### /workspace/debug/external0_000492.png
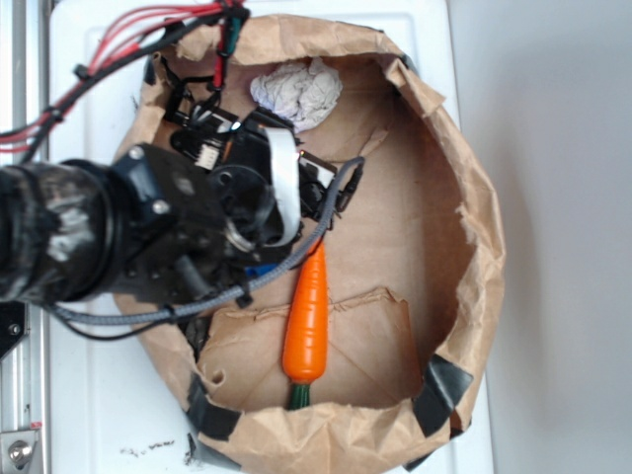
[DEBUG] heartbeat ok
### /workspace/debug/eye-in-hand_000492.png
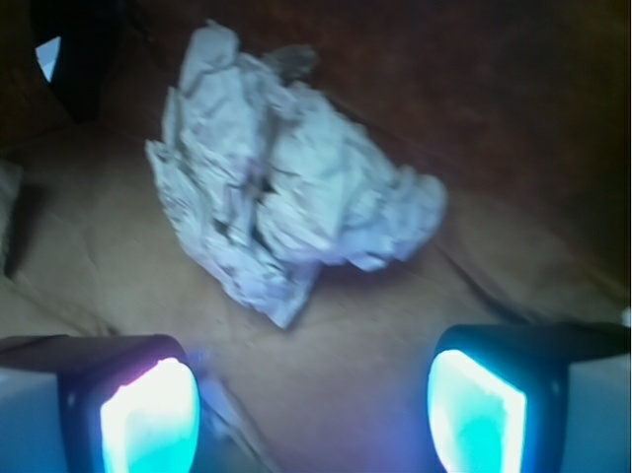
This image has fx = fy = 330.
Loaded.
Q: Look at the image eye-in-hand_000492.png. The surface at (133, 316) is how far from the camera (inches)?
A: About 3.0in.
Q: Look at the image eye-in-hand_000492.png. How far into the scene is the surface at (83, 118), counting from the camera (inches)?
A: 3.6in from the camera.
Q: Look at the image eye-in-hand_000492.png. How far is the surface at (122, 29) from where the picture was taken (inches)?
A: Looks like 3.3in.
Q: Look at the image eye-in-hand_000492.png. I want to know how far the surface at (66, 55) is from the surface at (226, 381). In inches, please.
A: About 3.9in, straight-line.
